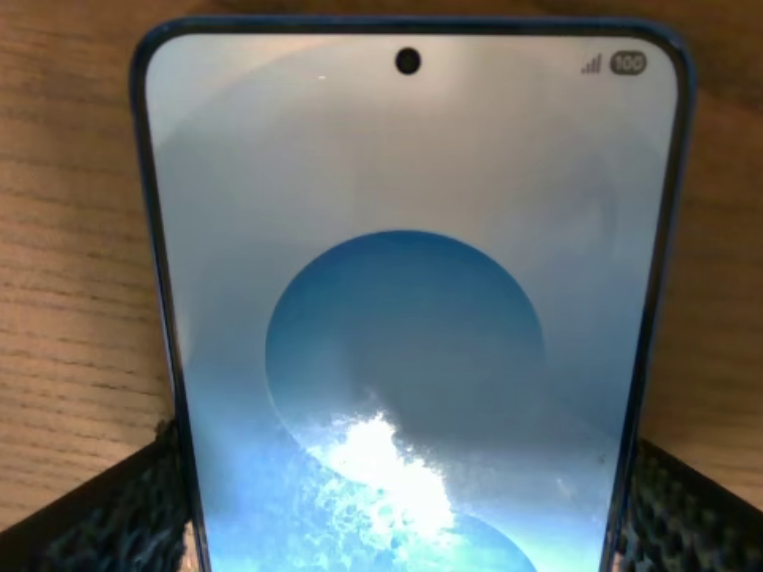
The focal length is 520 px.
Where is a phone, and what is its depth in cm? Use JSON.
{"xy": [410, 169], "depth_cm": 7.0}
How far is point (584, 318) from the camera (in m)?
0.08
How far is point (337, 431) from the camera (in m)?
0.08
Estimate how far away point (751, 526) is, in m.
0.06
